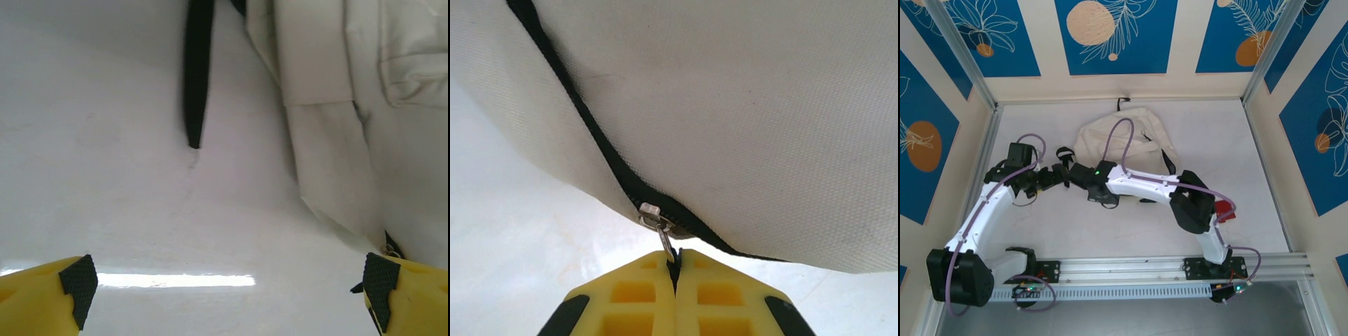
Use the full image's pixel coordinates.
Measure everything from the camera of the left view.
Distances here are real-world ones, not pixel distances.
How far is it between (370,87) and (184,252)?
0.203 metres

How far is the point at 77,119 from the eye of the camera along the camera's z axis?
0.179 meters

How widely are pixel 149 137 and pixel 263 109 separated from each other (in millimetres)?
99

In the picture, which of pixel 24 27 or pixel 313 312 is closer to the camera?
pixel 24 27

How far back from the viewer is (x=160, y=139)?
20.3 cm

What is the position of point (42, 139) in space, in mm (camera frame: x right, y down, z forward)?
(-115, -18, 172)

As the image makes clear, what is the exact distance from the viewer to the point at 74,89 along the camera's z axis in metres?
0.176

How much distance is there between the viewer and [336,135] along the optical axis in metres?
0.232

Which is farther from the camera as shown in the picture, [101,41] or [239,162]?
[239,162]

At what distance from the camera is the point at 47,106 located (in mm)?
171

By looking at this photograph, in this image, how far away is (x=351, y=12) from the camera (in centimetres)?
21.2

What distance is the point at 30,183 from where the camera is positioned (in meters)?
0.173

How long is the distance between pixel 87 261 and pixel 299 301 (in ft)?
0.824

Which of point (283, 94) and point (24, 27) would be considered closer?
point (24, 27)

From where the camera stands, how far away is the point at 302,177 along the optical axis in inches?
9.17

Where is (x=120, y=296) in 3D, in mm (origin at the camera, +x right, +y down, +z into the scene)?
(-78, 97, 205)

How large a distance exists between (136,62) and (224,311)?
0.714ft
